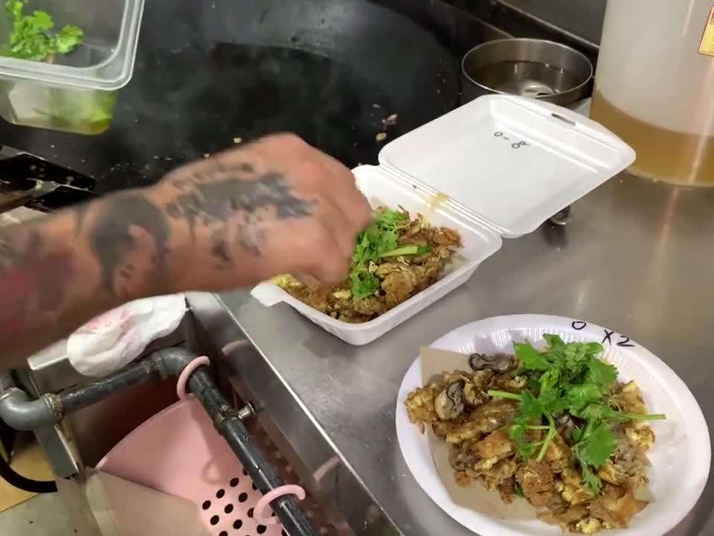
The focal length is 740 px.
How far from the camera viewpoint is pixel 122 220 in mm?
467

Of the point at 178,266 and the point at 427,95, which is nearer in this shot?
the point at 178,266

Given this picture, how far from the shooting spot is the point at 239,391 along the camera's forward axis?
0.75 m

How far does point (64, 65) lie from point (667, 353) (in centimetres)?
77

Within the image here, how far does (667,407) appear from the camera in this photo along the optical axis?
574mm

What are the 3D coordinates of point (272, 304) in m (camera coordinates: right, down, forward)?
(-0.08, 0.03, 0.69)

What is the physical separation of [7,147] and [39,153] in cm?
5

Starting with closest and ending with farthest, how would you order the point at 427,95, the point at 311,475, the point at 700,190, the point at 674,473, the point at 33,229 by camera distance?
the point at 33,229
the point at 674,473
the point at 311,475
the point at 700,190
the point at 427,95

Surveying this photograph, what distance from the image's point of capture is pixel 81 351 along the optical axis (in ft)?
2.44

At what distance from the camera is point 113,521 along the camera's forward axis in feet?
2.73

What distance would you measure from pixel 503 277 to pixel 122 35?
55cm

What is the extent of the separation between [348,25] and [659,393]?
2.74ft

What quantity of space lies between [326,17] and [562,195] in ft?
2.11

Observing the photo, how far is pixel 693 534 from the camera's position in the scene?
20.6 inches

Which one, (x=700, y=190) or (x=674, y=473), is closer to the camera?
(x=674, y=473)

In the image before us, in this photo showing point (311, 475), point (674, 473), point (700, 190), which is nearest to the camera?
point (674, 473)

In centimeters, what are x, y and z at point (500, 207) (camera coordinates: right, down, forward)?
(15, -6, 76)

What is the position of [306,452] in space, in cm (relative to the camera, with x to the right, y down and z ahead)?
(-4, 16, 64)

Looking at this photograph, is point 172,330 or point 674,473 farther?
point 172,330

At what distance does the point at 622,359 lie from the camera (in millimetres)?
606

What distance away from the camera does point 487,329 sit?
64 cm

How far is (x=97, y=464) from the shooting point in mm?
828

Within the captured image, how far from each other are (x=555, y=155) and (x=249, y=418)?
43cm
